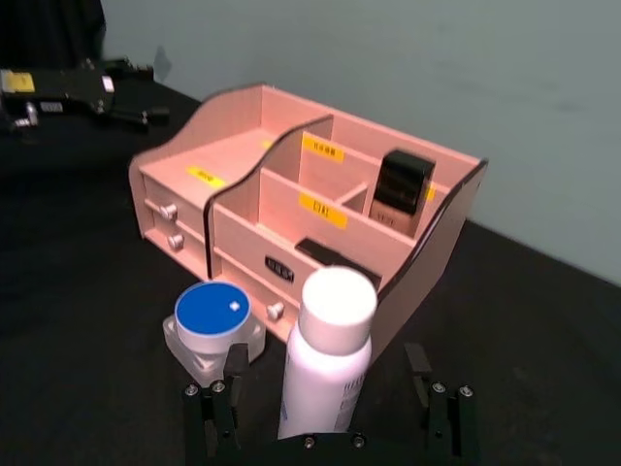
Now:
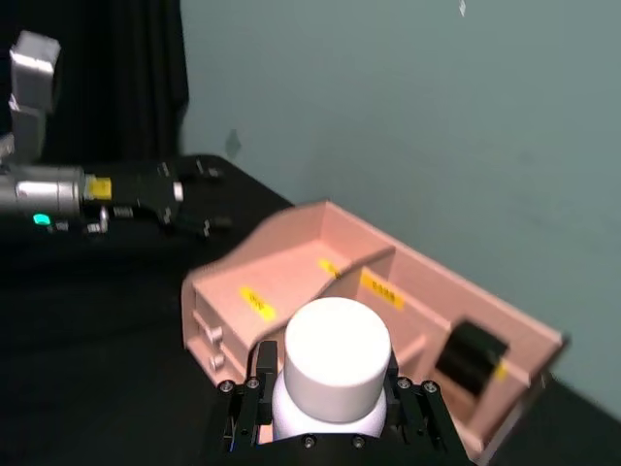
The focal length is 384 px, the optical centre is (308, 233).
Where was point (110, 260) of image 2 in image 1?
[48, 176]
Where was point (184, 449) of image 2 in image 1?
[156, 310]
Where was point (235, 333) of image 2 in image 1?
[187, 200]
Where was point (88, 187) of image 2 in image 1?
[6, 81]
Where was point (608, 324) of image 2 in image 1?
[524, 171]
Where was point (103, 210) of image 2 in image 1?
[28, 105]
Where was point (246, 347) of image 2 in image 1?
[201, 208]
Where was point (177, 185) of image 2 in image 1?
[105, 78]
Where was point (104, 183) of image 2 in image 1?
[23, 77]
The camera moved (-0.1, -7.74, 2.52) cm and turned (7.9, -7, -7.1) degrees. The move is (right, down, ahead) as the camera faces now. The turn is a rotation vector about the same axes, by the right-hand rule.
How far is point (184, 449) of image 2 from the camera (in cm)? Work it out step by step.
Same point in image 1: (156, 310)
Lens distortion: small
With the camera's turn undone = (156, 310) rotated by (-7.9, 7, 7.1) degrees = (192, 346)
Disparity in y = 346 − 449 = -103 px
Pixels from centre = 346 − 233 = 113 px
Depth = (focal length × move down − pixels from centre × move ahead) ÷ disparity = (384 × (-7.74) − 113 × 2.52) ÷ (-103) = (-2972.16 − 284.76) ÷ (-103) = -3256.92 ÷ (-103) = 31.6 cm
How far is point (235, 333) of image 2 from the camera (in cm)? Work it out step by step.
Same point in image 1: (187, 200)
Lens distortion: small
With the camera's turn undone = (187, 200) rotated by (-7.9, 7, 7.1) degrees = (239, 242)
Disparity in y = 242 − 333 = -91 px
Pixels from centre = 242 − 233 = 9 px
Depth = (focal length × move down − pixels from centre × move ahead) ÷ disparity = (384 × (-7.74) − 9 × 2.52) ÷ (-91) = (-2972.16 − 22.68) ÷ (-91) = -2994.84 ÷ (-91) = 32.9 cm
